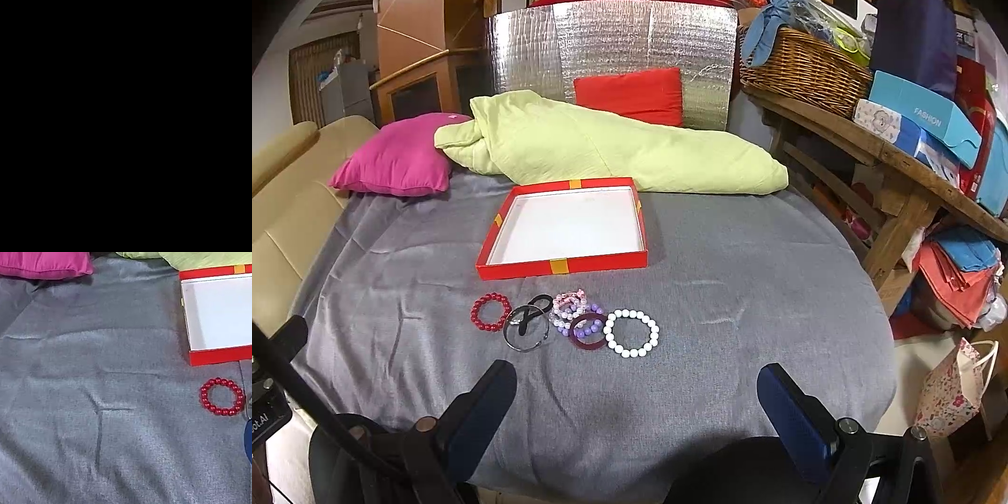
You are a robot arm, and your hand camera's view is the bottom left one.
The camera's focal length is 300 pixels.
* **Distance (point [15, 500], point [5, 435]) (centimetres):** 11
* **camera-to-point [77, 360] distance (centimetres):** 50
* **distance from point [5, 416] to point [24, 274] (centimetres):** 40
